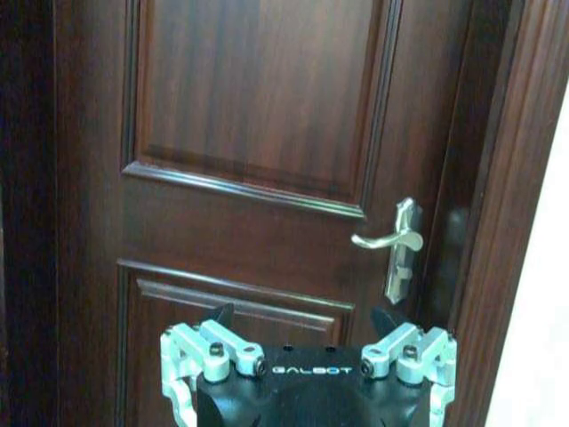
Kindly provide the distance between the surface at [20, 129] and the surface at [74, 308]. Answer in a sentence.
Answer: They're about 251mm apart.
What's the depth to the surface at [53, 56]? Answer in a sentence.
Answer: The depth is 471mm.
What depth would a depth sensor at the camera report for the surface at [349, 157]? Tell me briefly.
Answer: 494mm or so.
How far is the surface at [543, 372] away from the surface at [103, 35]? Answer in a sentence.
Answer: The distance is about 798mm.
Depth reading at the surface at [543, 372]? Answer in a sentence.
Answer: It's roughly 438mm from the lens.
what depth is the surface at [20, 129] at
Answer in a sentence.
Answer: It's about 434mm away.
